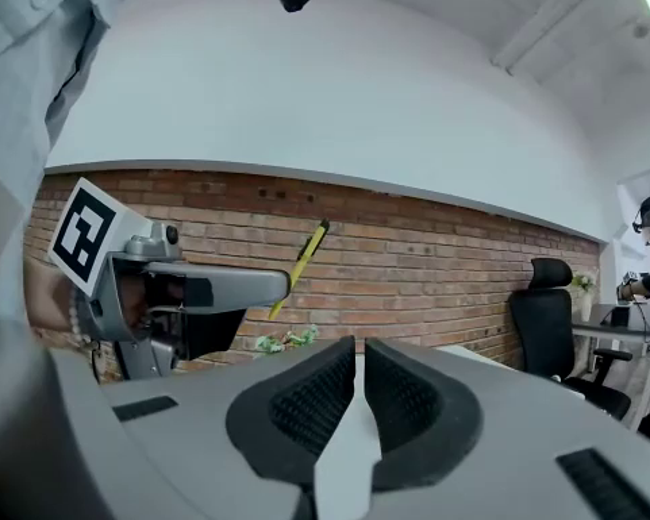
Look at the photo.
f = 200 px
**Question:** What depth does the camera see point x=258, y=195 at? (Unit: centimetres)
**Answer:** 82.3 centimetres

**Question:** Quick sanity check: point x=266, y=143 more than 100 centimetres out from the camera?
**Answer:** No

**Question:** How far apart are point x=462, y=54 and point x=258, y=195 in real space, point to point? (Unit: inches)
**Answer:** 74.6 inches

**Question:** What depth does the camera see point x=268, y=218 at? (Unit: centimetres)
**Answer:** 82.2 centimetres

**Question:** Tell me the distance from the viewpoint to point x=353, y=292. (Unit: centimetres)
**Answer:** 83.4 centimetres

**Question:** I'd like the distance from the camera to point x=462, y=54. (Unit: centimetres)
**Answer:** 89.4 centimetres

